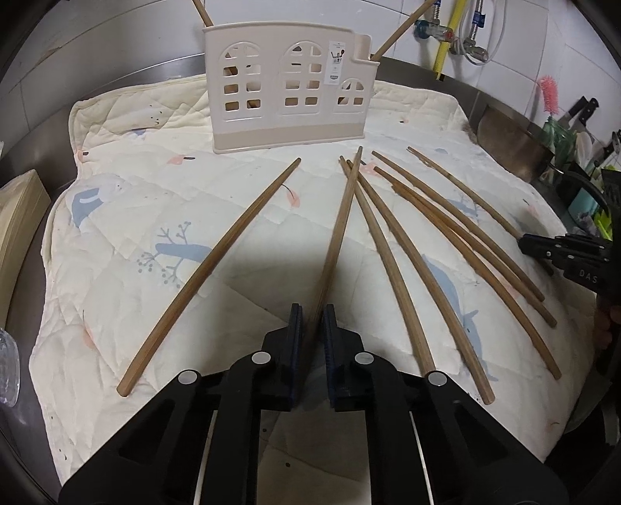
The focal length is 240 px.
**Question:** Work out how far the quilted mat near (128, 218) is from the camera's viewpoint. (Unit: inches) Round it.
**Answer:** 6 inches

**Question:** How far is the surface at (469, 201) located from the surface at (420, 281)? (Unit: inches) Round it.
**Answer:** 6 inches

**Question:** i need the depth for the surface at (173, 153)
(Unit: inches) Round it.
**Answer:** 9 inches

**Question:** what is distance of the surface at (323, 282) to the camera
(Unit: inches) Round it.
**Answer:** 6 inches

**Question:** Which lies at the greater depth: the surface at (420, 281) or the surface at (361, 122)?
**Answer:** the surface at (361, 122)

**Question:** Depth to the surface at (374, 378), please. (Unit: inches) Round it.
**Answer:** 3 inches

